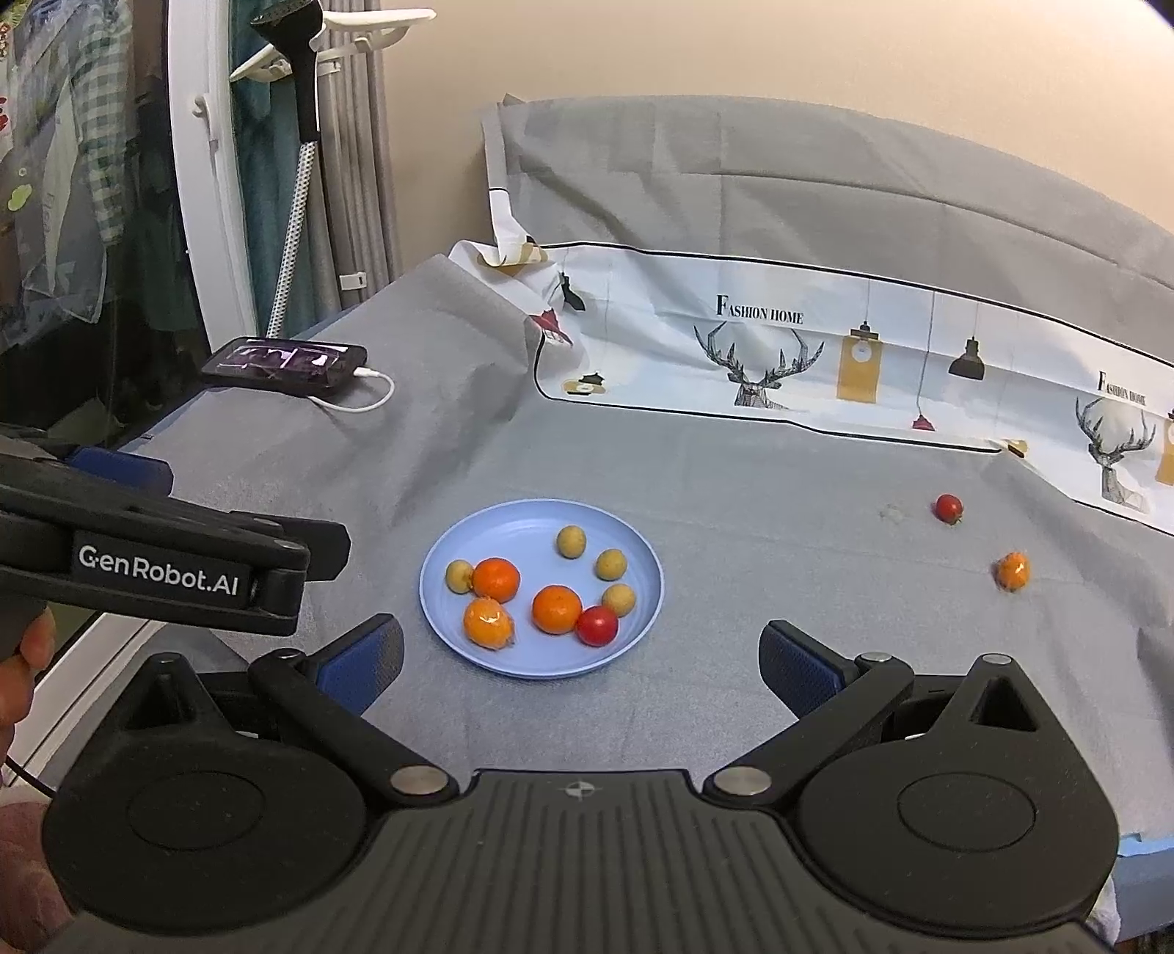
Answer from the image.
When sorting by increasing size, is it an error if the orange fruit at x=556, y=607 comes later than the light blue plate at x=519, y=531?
yes
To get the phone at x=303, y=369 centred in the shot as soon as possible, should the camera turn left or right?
left
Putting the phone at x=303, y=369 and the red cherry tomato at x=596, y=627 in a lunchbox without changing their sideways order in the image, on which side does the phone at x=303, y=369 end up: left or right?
left
